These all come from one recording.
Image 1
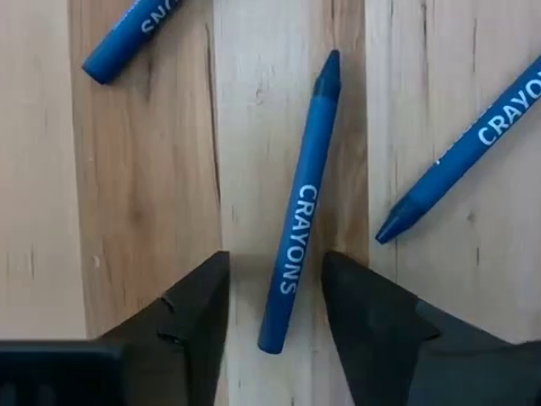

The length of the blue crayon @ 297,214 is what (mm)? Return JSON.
{"answer_mm": 87}
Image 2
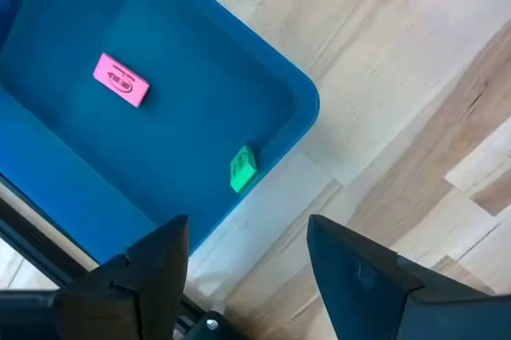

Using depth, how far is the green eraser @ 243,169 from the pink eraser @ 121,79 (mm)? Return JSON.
{"answer_mm": 126}
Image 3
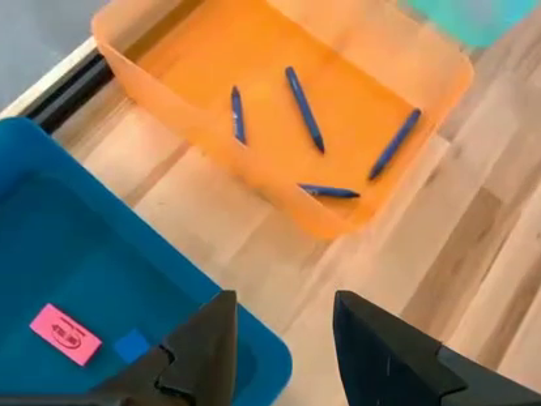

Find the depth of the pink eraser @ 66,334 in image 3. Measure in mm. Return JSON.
{"answer_mm": 300}
